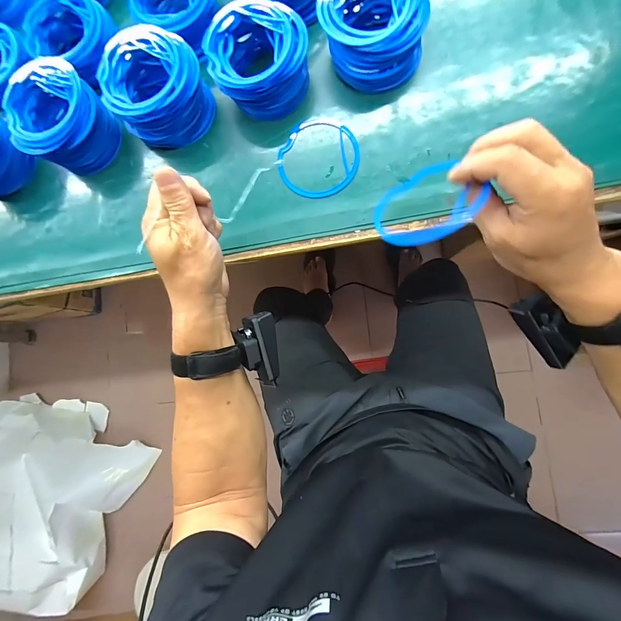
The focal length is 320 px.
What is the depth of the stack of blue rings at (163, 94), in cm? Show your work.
Endpoints: (155, 25), (155, 148)
Physical span ~ 14.4 cm
Span in pixels = 148 - 25 = 123 px
Distance = focal length * physical span / span in pixels = 320 * 14.4 / 123 = 37.5 cm
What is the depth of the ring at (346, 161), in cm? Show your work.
Endpoints: (276, 160), (360, 159)
Physical span ~ 9.8 cm
Span in pixels = sqrt((360 - 276)**2 + (160 - 159)**2) = 84 px
Distance = focal length * physical span / span in pixels = 320 * 9.8 / 84 = 37.3 cm
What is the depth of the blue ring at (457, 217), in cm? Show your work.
Endpoints: (392, 245), (489, 183)
Physical span ~ 10.0 cm
Span in pixels = sqrt((489 - 392)**2 + (245 - 183)**2) = 115 px
Distance = focal length * physical span / span in pixels = 320 * 10.0 / 115 = 27.8 cm
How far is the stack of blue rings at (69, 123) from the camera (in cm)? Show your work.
Endpoints: (6, 123), (120, 124)
Physical span ~ 13.8 cm
Span in pixels = sqrt((120 - 6)**2 + (124 - 123)**2) = 114 px
Distance = focal length * physical span / span in pixels = 320 * 13.8 / 114 = 38.7 cm
